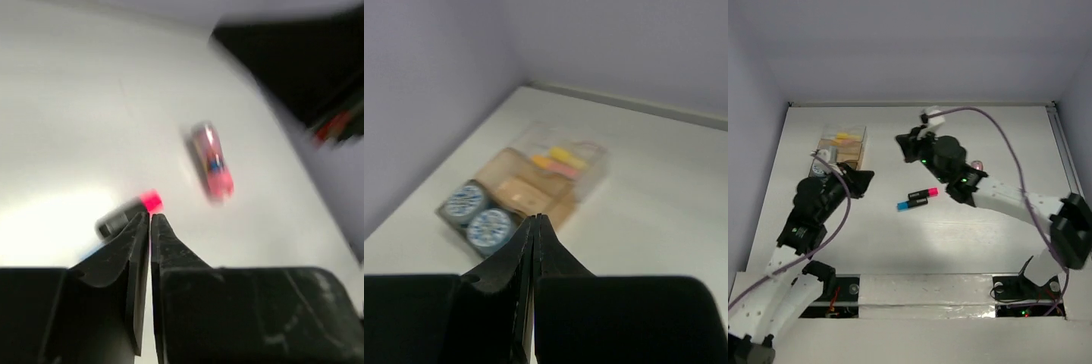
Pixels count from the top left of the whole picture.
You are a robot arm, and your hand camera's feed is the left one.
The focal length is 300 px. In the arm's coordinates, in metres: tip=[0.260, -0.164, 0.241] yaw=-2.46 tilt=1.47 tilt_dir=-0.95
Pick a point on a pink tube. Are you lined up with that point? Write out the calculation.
Pink tube: at (211, 161)
Spot straight below the gripper: (47, 301)
Gap right in the image ≈ 0.224 m
Gap up in the image ≈ 0.247 m
Image right, in the arm's axes = (cos(yaw), sin(yaw)) = (cos(-2.46), sin(-2.46)) = (-0.777, -0.630)
Image up, in the arm's axes = (-sin(yaw), cos(yaw)) = (0.630, -0.777)
Move = gap right * image right + gap up * image up = 0.224 * (-0.777, -0.630) + 0.247 * (0.630, -0.777) = (-0.018, -0.333) m
Target = tip + move = (0.260, -0.164) + (-0.018, -0.333) = (0.242, -0.497) m
Length of the move = sqrt((-0.018)^2 + (-0.333)^2) = 0.333 m
Lined up (within 0.02 m)? 0.333 >= 0.02, so no
